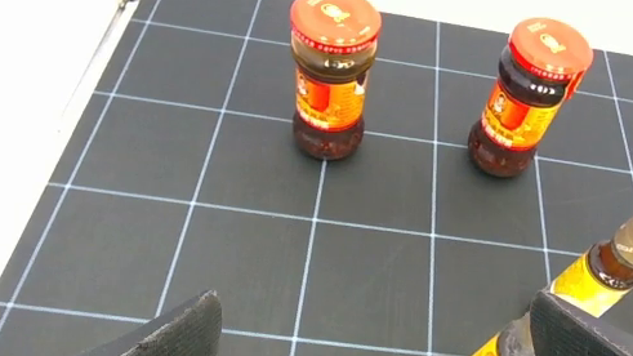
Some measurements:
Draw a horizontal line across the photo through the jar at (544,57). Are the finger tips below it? Yes.
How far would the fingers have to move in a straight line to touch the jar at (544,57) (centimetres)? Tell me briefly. Something like 30.3 centimeters.
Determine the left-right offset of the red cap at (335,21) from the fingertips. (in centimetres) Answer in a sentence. My estimate is 3.1 centimeters to the left.
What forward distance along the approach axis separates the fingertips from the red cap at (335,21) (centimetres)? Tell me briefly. About 27.6 centimeters along the axis.
